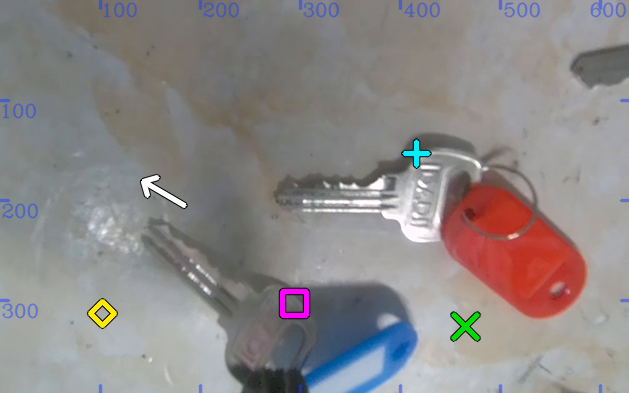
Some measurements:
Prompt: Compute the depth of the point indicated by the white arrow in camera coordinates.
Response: 10.3 centimetres.

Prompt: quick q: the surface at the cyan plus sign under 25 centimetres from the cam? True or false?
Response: True.

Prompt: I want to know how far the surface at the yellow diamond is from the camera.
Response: 11.3 centimetres.

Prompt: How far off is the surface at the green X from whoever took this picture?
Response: 12.9 centimetres.

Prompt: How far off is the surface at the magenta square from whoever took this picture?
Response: 11.9 centimetres.

